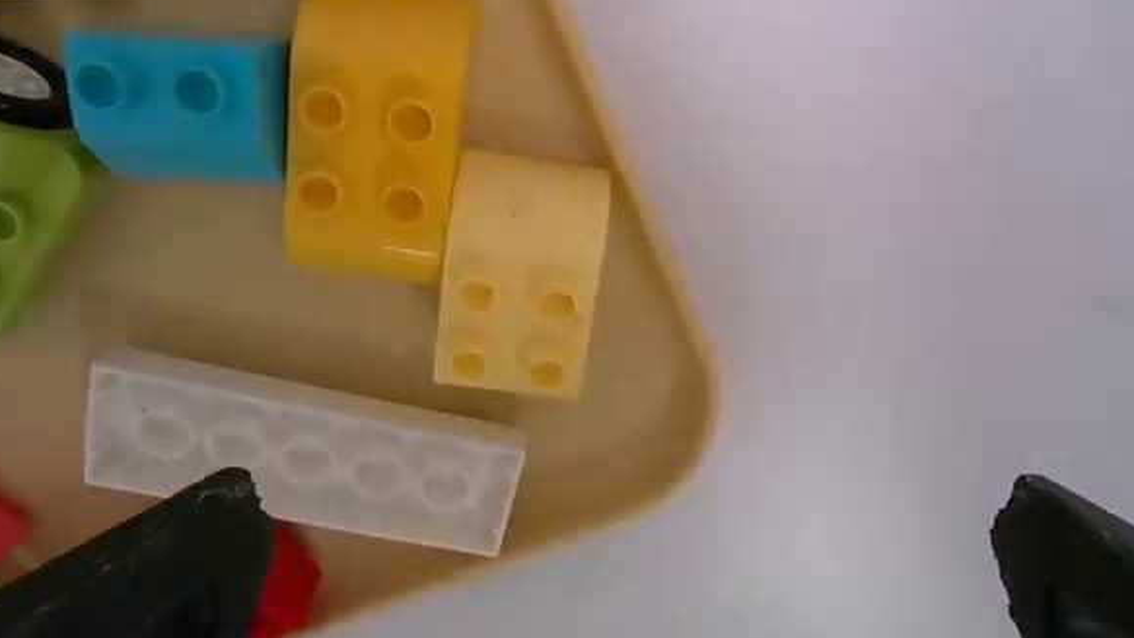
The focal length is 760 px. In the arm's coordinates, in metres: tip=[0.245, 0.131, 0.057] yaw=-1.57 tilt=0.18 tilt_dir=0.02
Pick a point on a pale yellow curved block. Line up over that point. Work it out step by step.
Pale yellow curved block: at (526, 281)
Where the gripper would land: (629, 287)
Gap right in the image ~ -0.020 m
Gap up in the image ~ 0.009 m
Image right, in the arm's axes = (cos(yaw), sin(yaw)) = (cos(-1.57), sin(-1.57)) = (0.001, -1.000)
Image up, in the arm's axes = (-sin(yaw), cos(yaw)) = (1.000, 0.001)
Move = gap right * image right + gap up * image up = -0.020 * (0.001, -1.000) + 0.009 * (1.000, 0.001) = (0.009, 0.020) m
Goal = tip + move = (0.245, 0.131) + (0.009, 0.020) = (0.254, 0.151) m
Length of the move = sqrt(0.009**2 + 0.020**2) = 0.022 m
Already lined up (within 0.02 m)? 0.022 >= 0.02, so no
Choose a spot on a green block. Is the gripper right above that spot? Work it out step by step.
Green block: at (30, 205)
Where the gripper would land: (629, 287)
Gap right in the image ~ -0.115 m
Gap up in the image ~ 0.027 m
Image right, in the arm's axes = (cos(yaw), sin(yaw)) = (cos(-1.57), sin(-1.57)) = (0.001, -1.000)
Image up, in the arm's axes = (-sin(yaw), cos(yaw)) = (1.000, 0.001)
Move = gap right * image right + gap up * image up = -0.115 * (0.001, -1.000) + 0.027 * (1.000, 0.001) = (0.027, 0.115) m
Goal = tip + move = (0.245, 0.131) + (0.027, 0.115) = (0.272, 0.246) m
Length of the move = sqrt(0.027**2 + 0.115**2) = 0.118 m
Lined up (within 0.02 m)? 0.118 >= 0.02, so no
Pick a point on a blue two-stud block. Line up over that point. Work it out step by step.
Blue two-stud block: at (174, 104)
Where the gripper would land: (629, 287)
Gap right in the image ~ -0.079 m
Gap up in the image ~ 0.046 m
Image right, in the arm's axes = (cos(yaw), sin(yaw)) = (cos(-1.57), sin(-1.57)) = (0.001, -1.000)
Image up, in the arm's axes = (-sin(yaw), cos(yaw)) = (1.000, 0.001)
Move = gap right * image right + gap up * image up = -0.079 * (0.001, -1.000) + 0.046 * (1.000, 0.001) = (0.046, 0.079) m
Goal = tip + move = (0.245, 0.131) + (0.046, 0.079) = (0.291, 0.210) m
Length of the move = sqrt(0.046**2 + 0.079**2) = 0.091 m
Already lined up (within 0.02 m)? 0.091 >= 0.02, so no
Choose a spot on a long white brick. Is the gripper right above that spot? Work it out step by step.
Long white brick: at (308, 448)
Where the gripper would land: (629, 287)
Gap right in the image ~ -0.074 m
Gap up in the image ~ -0.034 m
Image right, in the arm's axes = (cos(yaw), sin(yaw)) = (cos(-1.57), sin(-1.57)) = (0.001, -1.000)
Image up, in the arm's axes = (-sin(yaw), cos(yaw)) = (1.000, 0.001)
Move = gap right * image right + gap up * image up = -0.074 * (0.001, -1.000) + (-0.034) * (1.000, 0.001) = (-0.034, 0.074) m
Goal = tip + move = (0.245, 0.131) + (-0.034, 0.074) = (0.211, 0.205) m
Length of the move = sqrt((-0.034)**2 + 0.074**2) = 0.081 m
Lined up (within 0.02 m)? 0.081 >= 0.02, so no
